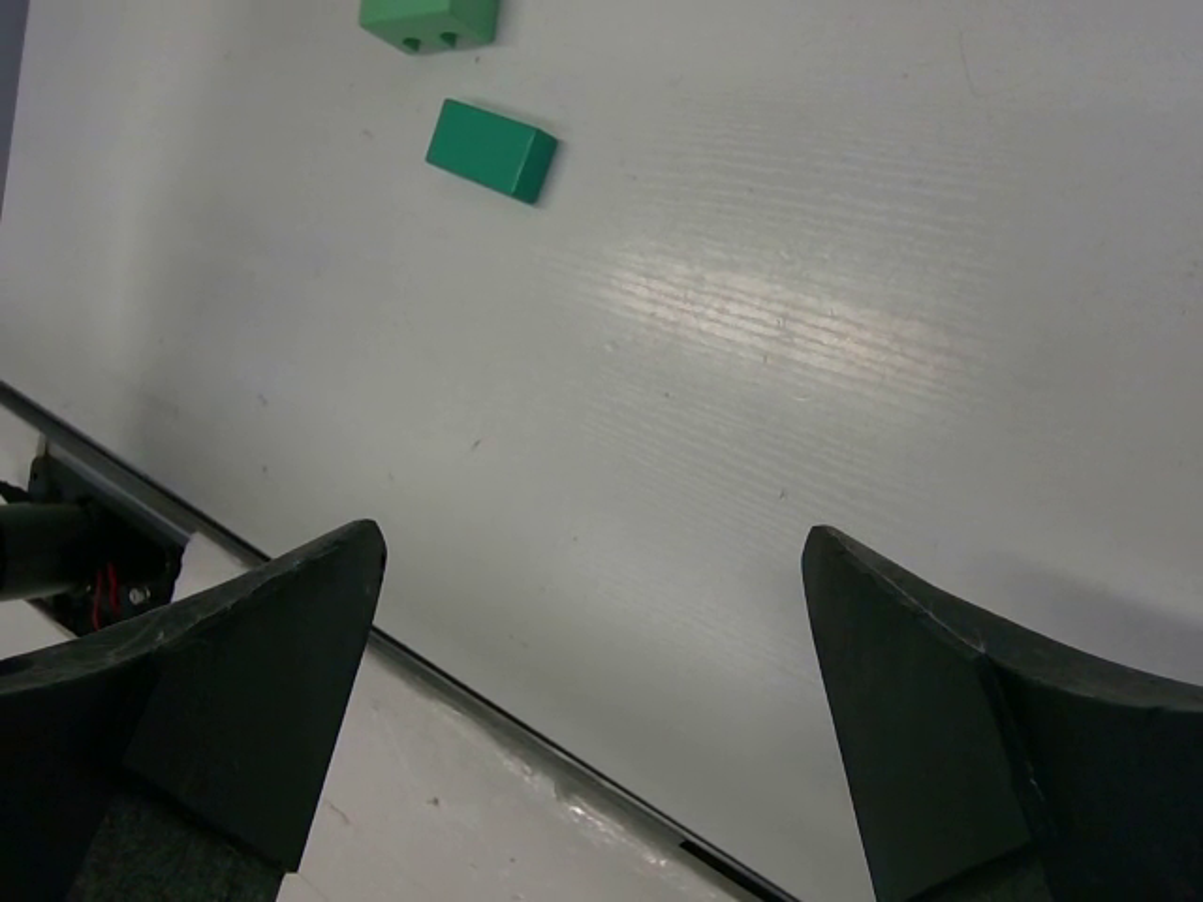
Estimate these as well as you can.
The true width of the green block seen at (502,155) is 2.9 cm.
